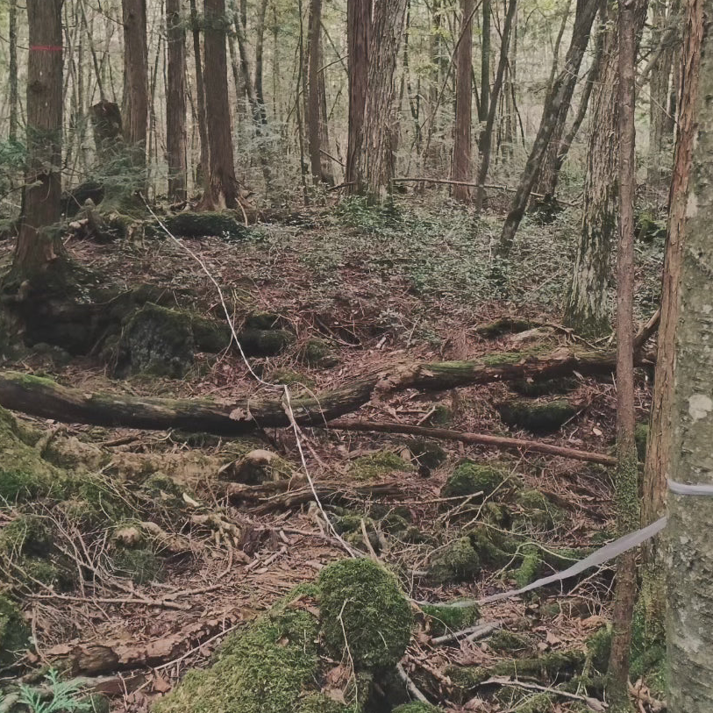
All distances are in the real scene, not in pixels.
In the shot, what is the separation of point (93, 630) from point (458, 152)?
1571 centimetres

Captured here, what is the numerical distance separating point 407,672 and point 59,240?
5.75 meters

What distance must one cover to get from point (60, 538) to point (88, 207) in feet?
22.4

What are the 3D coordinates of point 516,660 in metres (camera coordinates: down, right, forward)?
(1.16, 0.61, 2.79)

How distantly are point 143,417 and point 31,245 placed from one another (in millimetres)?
3102

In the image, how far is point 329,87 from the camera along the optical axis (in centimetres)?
3097

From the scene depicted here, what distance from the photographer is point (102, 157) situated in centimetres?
835

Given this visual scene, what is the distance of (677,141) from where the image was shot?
2.74m

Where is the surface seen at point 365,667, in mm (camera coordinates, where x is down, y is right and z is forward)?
(1064, 33, 2538)

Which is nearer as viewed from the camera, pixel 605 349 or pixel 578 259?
pixel 605 349

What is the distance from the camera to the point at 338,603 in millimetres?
2616

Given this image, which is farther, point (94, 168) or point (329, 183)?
point (329, 183)

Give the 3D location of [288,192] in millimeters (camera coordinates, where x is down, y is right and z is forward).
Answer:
(-3161, -1312, 13775)

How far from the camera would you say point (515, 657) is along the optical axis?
2.89 meters

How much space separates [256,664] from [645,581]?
1.58 m

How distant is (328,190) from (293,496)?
30.1 ft

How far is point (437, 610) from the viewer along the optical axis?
3091 mm

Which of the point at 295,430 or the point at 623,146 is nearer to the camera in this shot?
the point at 623,146

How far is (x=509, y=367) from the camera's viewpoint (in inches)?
198

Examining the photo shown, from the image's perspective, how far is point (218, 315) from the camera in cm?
721

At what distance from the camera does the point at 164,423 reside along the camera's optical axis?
4.71 meters

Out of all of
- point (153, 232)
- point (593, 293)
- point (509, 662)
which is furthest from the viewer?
point (153, 232)

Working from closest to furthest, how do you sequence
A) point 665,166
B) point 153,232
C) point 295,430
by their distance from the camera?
point 295,430 < point 153,232 < point 665,166
